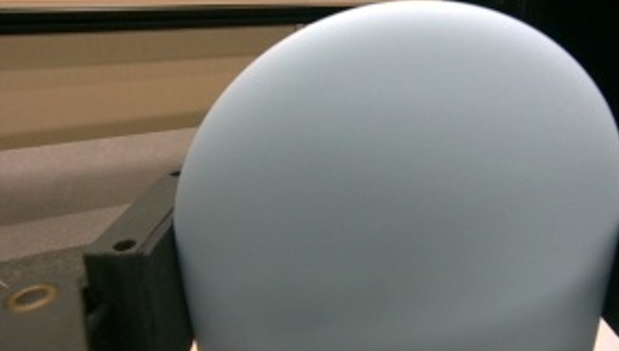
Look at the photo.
- From where this photo was taken, how far away is the spot at pixel (384,291)?
- Roughly 2.7 in from the viewpoint.
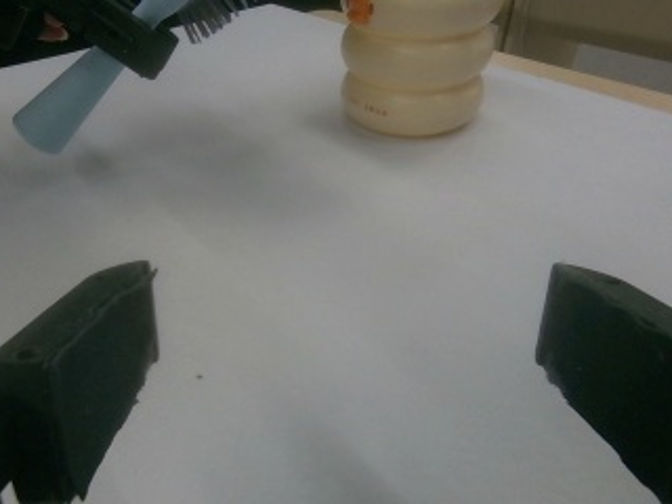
- From where this photo was taken, how far away is the spot at pixel (607,263)?
- Roughly 9.2 in from the viewpoint.
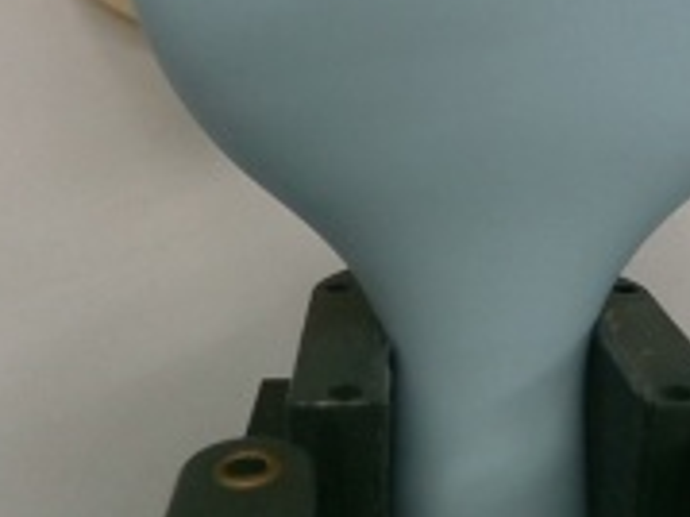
- From where this photo was taken, how far away is the spot at pixel (59,503)?
- Roughly 6.3 in from the viewpoint.
